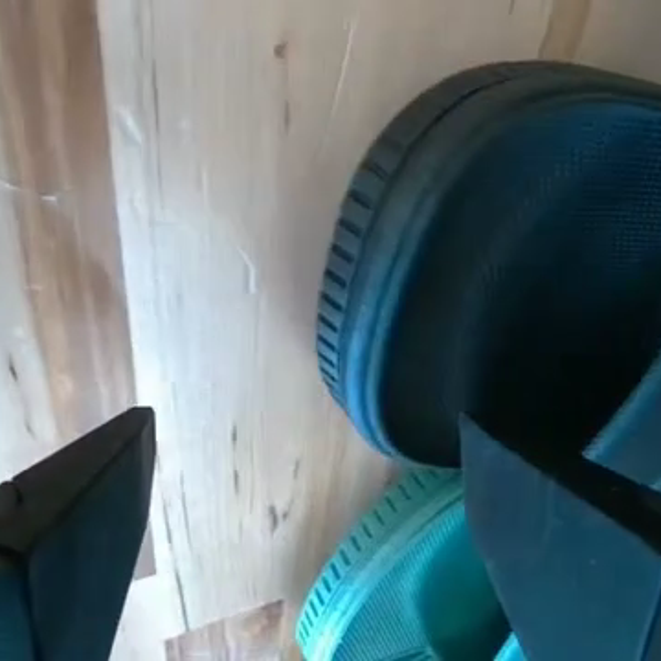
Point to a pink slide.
I don't see a pink slide.
